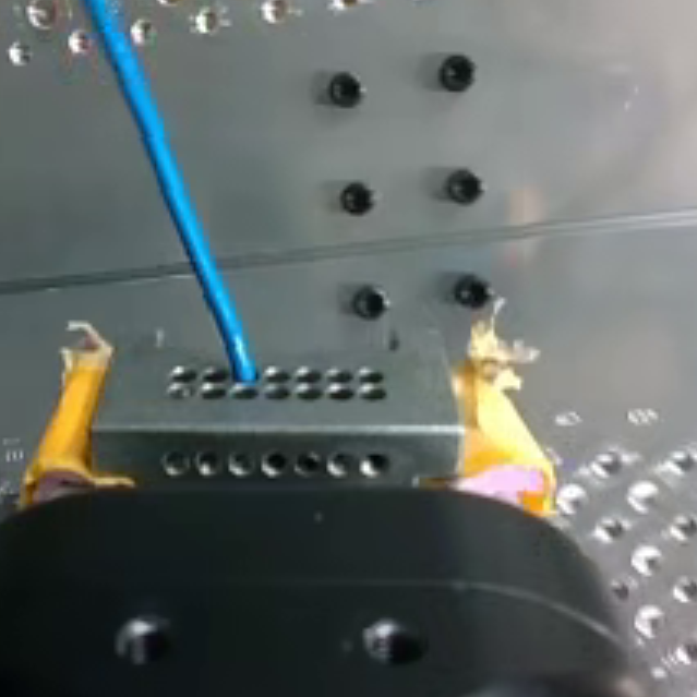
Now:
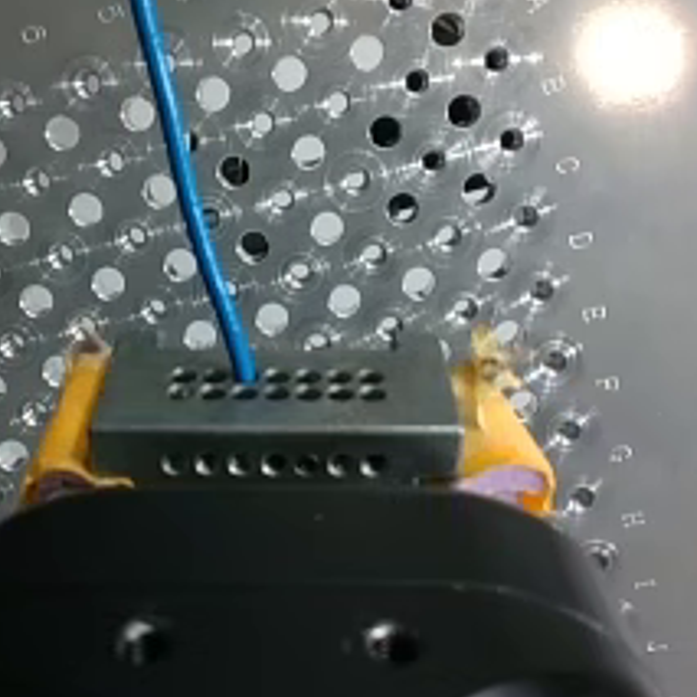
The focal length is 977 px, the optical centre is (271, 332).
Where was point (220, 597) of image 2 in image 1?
on the gripper
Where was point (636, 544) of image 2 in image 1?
out of view
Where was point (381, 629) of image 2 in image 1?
on the gripper
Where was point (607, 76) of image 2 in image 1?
out of view
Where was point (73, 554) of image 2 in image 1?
on the gripper
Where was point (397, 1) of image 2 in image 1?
out of view
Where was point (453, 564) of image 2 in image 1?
on the gripper
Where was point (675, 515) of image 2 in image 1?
out of view
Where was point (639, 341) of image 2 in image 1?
out of view
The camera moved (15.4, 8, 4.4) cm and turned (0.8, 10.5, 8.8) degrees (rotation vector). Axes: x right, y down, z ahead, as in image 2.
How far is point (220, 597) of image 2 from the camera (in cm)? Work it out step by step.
Match in image 1: it moves with the camera, so can't triangulate
Depth ~ 7.5 cm
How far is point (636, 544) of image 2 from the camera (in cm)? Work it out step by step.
Match in image 1: out of view, so can't triangulate
Depth ~ 27.5 cm
